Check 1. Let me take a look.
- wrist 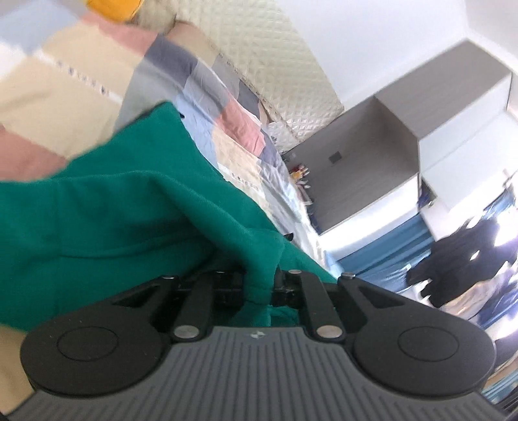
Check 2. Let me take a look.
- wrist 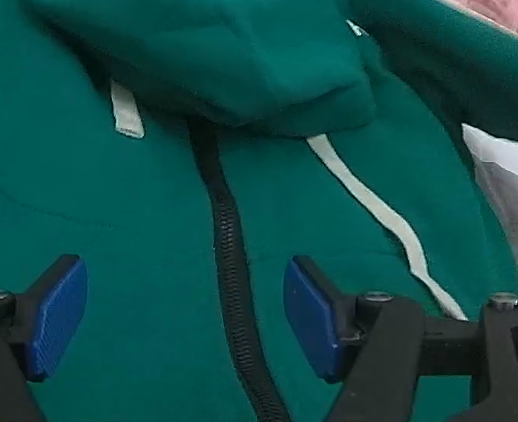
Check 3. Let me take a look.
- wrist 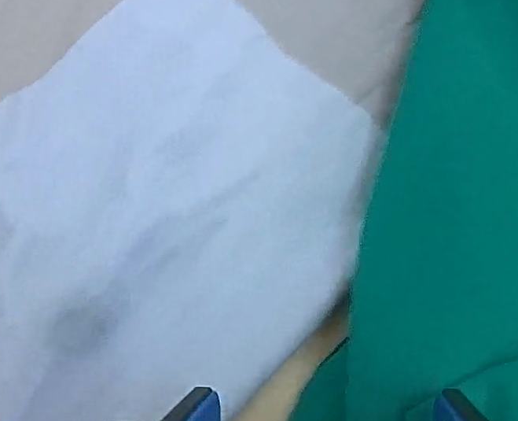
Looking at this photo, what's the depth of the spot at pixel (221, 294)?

0.22m.

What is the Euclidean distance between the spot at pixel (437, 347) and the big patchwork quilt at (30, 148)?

0.17m.

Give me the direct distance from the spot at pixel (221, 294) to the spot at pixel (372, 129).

0.11m.

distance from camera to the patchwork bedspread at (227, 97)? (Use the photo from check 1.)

0.82m.

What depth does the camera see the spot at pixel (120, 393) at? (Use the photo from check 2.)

0.19m.

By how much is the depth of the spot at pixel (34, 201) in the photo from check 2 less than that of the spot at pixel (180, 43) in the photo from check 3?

0.03m.

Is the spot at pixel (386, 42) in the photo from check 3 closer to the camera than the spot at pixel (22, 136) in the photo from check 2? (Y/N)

N.

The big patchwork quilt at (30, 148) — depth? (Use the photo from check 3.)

0.22m.

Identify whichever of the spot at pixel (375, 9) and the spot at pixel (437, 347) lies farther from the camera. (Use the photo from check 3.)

The spot at pixel (375, 9).

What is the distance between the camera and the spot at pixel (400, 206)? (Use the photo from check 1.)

1.63m.

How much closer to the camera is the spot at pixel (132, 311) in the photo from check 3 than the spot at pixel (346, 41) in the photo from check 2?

0.19m.

